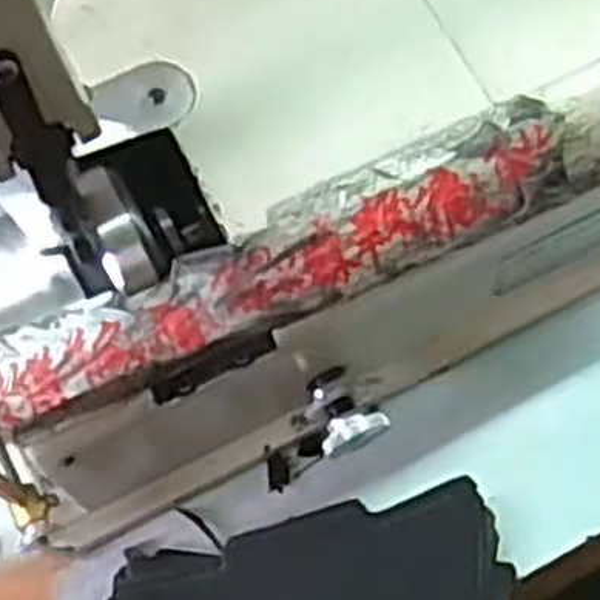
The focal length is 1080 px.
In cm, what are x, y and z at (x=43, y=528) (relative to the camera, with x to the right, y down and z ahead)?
(-12.7, 11.4, 53.4)

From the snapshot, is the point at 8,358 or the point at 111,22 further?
the point at 111,22

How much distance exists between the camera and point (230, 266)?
1.525 ft

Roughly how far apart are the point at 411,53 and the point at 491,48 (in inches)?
1.44

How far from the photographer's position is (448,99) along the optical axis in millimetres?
487

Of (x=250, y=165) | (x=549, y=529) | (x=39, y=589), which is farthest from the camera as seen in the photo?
(x=549, y=529)

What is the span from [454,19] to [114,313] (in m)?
0.206

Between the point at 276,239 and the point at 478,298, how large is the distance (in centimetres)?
14.4

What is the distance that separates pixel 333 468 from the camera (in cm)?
57.2

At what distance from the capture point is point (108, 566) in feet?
1.815

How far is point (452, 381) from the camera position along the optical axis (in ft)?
1.946

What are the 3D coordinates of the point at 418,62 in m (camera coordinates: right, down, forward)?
(0.054, -0.108, 0.495)

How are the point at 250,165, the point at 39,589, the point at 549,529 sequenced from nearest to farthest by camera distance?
the point at 39,589, the point at 250,165, the point at 549,529

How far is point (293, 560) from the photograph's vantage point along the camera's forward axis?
0.529 meters

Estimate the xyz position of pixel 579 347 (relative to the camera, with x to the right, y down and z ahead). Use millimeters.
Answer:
(156, 27, 595)

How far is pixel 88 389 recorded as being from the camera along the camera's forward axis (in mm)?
455

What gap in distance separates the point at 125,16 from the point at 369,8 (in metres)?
0.113

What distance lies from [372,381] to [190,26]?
0.200m

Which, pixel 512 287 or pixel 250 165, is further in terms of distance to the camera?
pixel 512 287

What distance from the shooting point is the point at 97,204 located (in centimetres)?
48.2

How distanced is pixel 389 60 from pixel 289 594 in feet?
0.857

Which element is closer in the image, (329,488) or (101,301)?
(101,301)

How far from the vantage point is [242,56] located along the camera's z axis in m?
0.501
